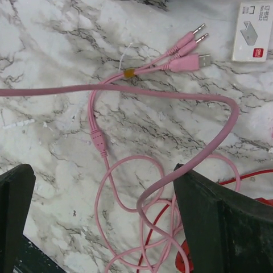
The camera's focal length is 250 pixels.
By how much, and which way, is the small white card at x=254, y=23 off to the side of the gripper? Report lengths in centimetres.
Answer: 14.3cm right
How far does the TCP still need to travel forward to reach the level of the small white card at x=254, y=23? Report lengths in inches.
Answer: 6.0in
